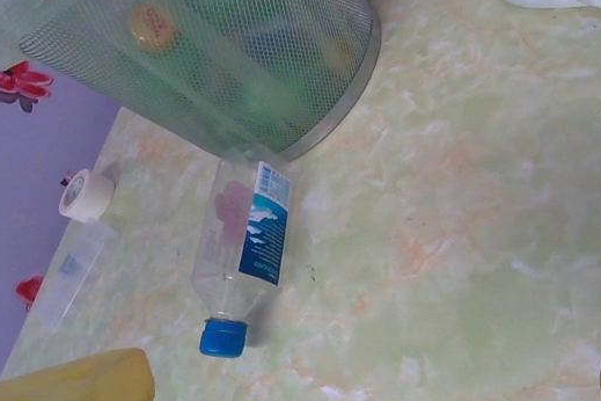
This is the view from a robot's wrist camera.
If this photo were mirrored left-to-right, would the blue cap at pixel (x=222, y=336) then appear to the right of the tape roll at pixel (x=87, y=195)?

no

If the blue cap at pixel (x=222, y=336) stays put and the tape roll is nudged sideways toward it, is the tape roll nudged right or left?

right

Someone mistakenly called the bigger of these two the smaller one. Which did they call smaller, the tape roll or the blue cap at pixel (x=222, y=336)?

the tape roll

